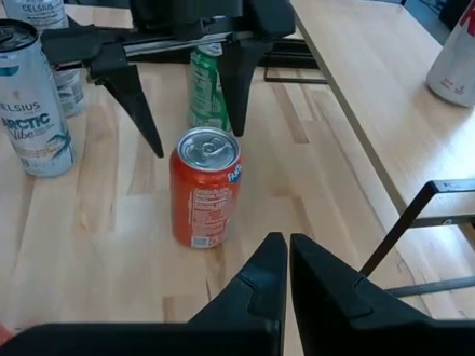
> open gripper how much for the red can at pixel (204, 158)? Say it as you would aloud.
Six centimetres.
